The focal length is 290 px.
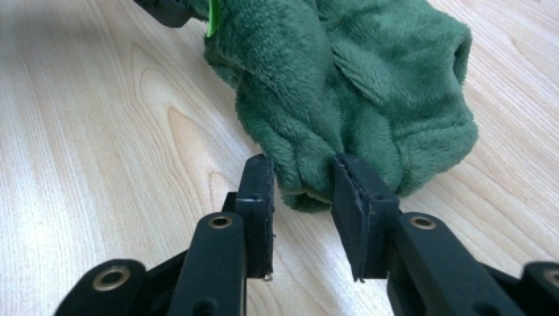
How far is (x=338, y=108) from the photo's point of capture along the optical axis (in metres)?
0.12

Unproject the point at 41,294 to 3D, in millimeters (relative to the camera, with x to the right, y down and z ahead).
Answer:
(-118, 68, 141)

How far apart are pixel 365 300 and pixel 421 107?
0.302 feet

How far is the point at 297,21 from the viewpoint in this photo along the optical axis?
0.11 metres

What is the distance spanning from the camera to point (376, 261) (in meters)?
0.07

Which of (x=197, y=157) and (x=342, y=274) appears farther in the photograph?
(x=197, y=157)

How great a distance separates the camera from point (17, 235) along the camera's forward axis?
0.15 meters

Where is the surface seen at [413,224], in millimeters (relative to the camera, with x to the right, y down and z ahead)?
(32, 16, 67)

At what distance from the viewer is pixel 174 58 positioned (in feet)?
0.68

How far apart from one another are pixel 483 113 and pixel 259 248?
176 mm

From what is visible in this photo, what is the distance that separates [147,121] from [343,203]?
0.15 metres

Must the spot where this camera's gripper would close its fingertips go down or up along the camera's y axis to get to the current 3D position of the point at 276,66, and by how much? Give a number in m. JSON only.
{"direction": "up", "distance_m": 0.043}

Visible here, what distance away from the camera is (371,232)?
0.07 meters

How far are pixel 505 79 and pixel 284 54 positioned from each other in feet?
0.55

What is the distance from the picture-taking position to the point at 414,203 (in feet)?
0.51

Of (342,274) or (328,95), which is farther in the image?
(342,274)

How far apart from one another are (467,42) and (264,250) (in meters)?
0.11

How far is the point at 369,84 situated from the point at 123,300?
0.10m

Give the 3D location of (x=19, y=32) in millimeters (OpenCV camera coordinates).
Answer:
(-206, -100, 226)

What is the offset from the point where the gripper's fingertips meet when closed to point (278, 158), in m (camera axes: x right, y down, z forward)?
(-0.009, -0.006, 0.004)

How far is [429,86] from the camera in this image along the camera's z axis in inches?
4.46

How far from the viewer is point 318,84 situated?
0.12 meters

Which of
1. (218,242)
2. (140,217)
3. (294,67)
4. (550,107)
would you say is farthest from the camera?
(550,107)

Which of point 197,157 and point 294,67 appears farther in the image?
point 197,157

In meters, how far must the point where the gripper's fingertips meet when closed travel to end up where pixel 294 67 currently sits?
0.04

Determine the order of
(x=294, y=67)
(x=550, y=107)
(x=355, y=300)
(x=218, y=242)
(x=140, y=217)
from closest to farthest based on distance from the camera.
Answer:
(x=218, y=242), (x=294, y=67), (x=355, y=300), (x=140, y=217), (x=550, y=107)

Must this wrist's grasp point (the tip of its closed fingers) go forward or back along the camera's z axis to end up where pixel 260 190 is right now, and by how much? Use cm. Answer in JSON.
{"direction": "back", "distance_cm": 3.4}
